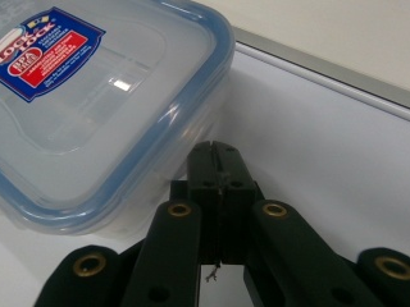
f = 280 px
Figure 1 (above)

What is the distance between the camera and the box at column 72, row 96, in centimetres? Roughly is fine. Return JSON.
{"answer_cm": 9}

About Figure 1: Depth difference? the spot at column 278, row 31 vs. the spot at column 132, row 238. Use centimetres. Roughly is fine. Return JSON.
{"answer_cm": 4}

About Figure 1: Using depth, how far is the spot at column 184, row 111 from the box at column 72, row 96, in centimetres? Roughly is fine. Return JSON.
{"answer_cm": 4}

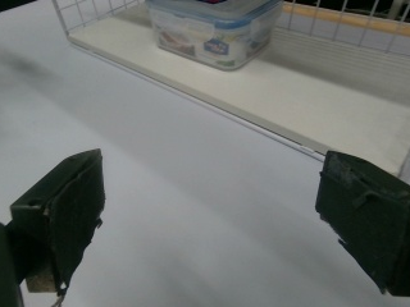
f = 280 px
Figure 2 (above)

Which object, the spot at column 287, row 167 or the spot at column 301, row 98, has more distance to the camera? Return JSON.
{"answer": "spot at column 301, row 98"}

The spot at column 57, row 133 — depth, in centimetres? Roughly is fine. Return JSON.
{"answer_cm": 24}

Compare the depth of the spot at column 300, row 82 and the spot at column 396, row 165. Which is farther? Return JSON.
{"answer": "spot at column 300, row 82"}

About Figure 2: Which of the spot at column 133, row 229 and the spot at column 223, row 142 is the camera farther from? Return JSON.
{"answer": "spot at column 223, row 142"}

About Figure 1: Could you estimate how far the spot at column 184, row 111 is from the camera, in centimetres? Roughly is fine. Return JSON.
{"answer_cm": 9}

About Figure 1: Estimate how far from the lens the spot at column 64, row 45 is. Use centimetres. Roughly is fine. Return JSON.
{"answer_cm": 10}

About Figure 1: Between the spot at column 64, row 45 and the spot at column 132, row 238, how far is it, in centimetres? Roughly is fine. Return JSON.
{"answer_cm": 8}

